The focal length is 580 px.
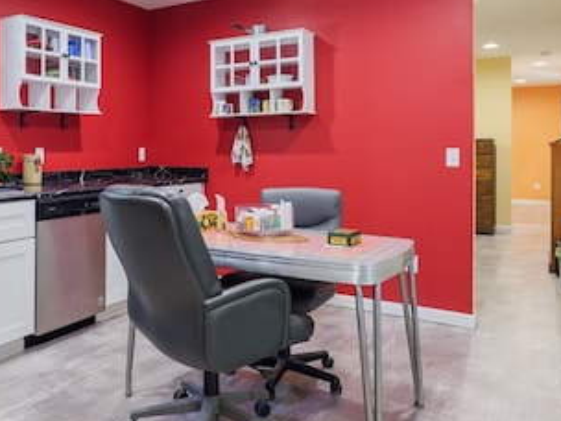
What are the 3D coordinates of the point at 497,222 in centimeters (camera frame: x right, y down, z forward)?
(290, 11, 894)

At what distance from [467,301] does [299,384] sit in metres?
1.66

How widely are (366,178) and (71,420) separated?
2.74 metres

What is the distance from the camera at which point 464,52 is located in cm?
408

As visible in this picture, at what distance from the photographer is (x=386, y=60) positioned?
4.31 metres

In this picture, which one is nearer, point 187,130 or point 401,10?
point 401,10

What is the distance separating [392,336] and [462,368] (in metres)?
0.55

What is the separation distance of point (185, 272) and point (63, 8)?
9.97 feet

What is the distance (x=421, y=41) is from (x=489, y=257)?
3.41 meters

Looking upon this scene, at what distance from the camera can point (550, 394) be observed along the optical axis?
10.5 ft

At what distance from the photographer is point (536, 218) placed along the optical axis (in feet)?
35.1

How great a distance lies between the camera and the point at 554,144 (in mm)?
6229

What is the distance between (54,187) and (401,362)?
237 centimetres

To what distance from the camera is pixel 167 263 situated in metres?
1.98

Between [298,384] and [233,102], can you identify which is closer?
[298,384]

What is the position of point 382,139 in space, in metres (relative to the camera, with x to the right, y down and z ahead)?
(0.70, -0.53, 4.38)

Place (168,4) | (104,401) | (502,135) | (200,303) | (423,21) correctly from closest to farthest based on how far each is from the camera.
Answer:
(200,303)
(104,401)
(423,21)
(168,4)
(502,135)

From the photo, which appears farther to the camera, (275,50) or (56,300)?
(275,50)

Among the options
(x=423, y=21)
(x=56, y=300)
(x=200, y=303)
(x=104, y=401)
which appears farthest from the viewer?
(x=423, y=21)

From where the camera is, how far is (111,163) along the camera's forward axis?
4.75m

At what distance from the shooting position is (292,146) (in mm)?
4681

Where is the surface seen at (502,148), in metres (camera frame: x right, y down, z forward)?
(2.99, -0.91, 8.84)

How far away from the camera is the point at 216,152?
4971 mm
